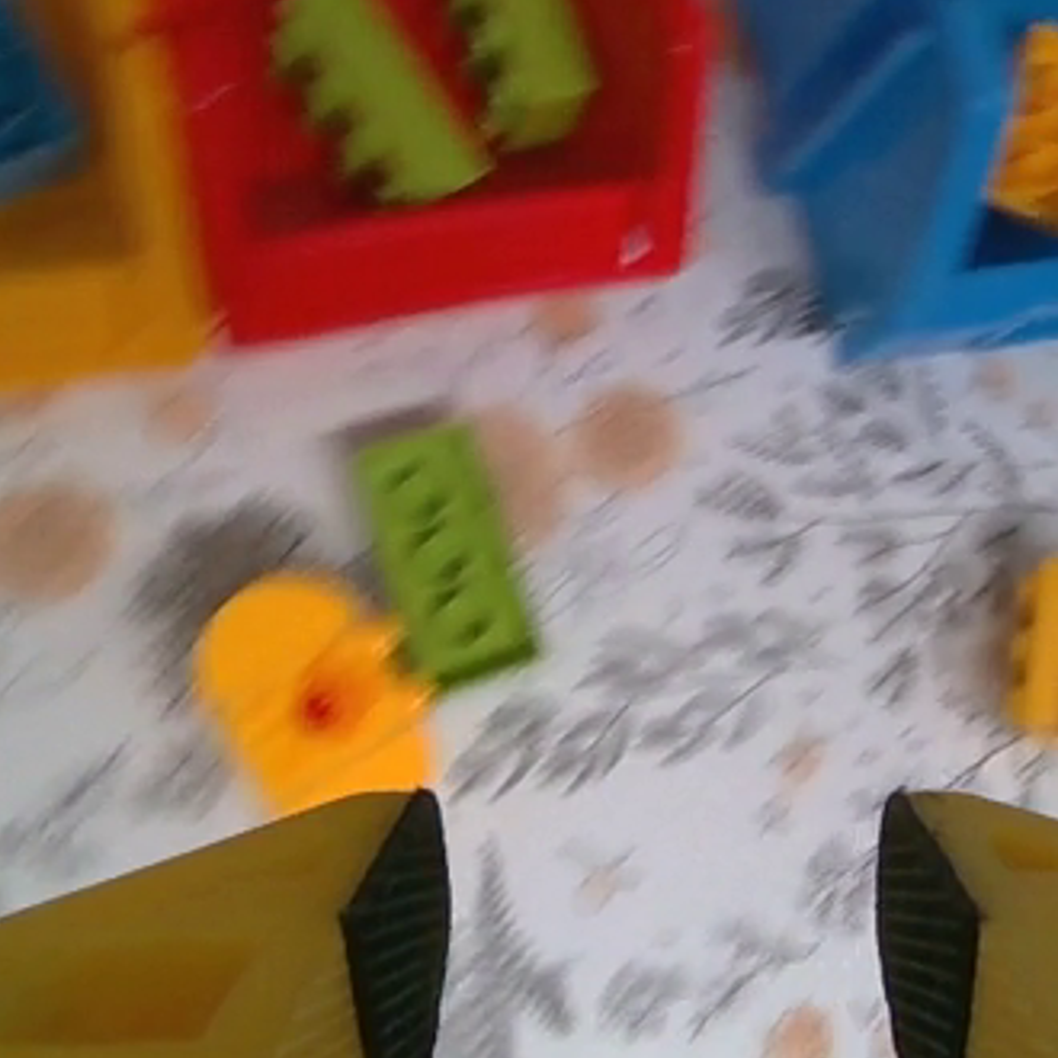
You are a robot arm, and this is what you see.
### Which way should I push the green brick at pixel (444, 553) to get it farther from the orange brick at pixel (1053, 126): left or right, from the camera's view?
left

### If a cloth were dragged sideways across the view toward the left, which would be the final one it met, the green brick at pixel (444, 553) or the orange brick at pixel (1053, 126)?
the green brick

